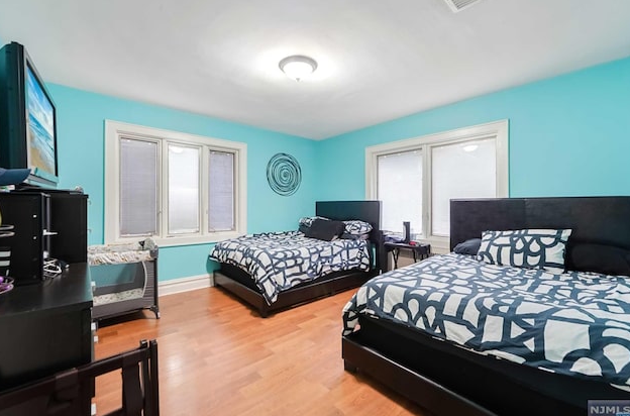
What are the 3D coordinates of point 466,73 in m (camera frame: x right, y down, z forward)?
(1.49, -1.32, 2.63)

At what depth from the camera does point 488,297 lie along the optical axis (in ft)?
4.90

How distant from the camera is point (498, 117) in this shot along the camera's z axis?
305cm

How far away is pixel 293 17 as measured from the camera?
1825 mm

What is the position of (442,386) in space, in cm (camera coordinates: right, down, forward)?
(70, 98, 147)

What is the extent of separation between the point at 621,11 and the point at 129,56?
365cm

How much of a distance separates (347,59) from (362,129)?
7.26 feet

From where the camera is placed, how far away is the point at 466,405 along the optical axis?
52.9 inches

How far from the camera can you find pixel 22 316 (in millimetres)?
752

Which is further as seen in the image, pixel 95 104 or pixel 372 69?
pixel 95 104

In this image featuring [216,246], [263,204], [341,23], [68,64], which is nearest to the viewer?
[341,23]

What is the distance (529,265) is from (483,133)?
5.39 feet

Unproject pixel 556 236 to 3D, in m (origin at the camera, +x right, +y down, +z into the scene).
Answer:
(2.07, 0.25, 2.31)

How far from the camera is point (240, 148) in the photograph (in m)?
4.17

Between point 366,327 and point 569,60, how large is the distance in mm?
2896

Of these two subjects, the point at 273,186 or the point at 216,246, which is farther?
the point at 273,186

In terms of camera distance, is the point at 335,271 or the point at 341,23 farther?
the point at 335,271

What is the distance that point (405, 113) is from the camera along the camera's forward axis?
12.4 ft

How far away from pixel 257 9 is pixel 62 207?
1.72 m

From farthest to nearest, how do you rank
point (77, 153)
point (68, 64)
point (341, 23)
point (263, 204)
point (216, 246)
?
point (263, 204)
point (216, 246)
point (77, 153)
point (68, 64)
point (341, 23)

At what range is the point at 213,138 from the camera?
391 cm

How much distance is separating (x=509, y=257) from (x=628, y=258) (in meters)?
0.74

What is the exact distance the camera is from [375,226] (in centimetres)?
412
